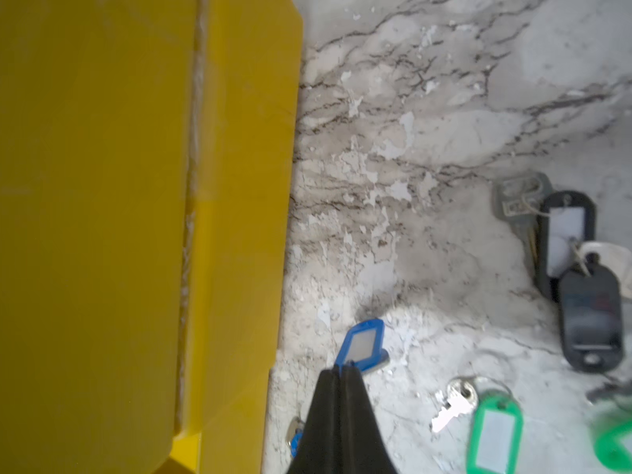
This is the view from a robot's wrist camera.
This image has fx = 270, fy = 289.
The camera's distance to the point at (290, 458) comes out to 0.183 metres.
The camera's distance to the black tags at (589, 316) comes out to 0.110 metres.
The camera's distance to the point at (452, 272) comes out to 0.137 metres.
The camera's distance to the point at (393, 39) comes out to 0.146 metres.
